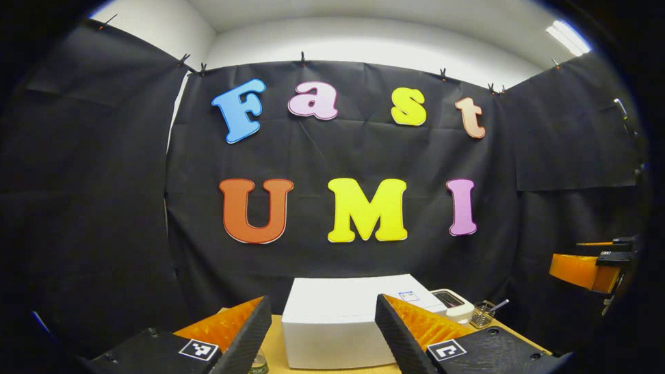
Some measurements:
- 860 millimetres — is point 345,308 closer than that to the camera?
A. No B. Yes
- B. Yes
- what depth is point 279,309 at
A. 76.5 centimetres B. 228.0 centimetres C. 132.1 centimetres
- A. 76.5 centimetres
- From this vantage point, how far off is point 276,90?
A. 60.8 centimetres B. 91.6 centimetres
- B. 91.6 centimetres
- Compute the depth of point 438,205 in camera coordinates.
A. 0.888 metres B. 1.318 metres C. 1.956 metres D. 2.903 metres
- A. 0.888 metres
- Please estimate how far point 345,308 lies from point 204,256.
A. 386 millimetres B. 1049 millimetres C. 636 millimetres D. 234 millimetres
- C. 636 millimetres
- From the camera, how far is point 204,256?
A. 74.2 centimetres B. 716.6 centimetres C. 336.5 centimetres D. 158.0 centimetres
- A. 74.2 centimetres
